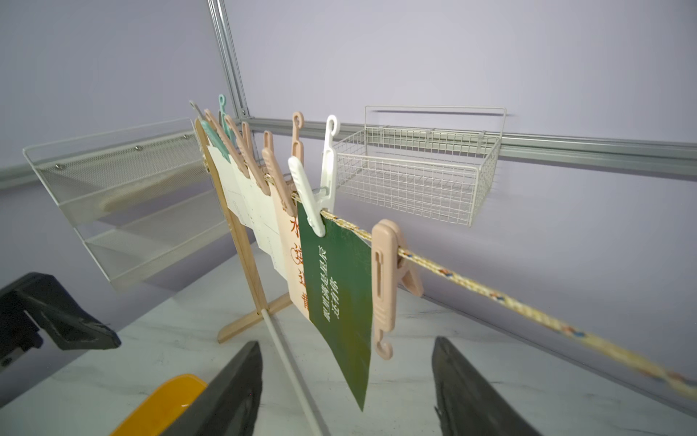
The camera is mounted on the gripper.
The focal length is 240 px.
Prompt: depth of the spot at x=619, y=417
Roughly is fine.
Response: approximately 40 cm

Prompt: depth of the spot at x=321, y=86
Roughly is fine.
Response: approximately 59 cm

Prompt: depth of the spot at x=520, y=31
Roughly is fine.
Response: approximately 35 cm

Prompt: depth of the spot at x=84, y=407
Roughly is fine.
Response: approximately 48 cm

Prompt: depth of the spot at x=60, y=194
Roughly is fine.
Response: approximately 51 cm

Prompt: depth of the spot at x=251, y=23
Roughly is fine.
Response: approximately 64 cm

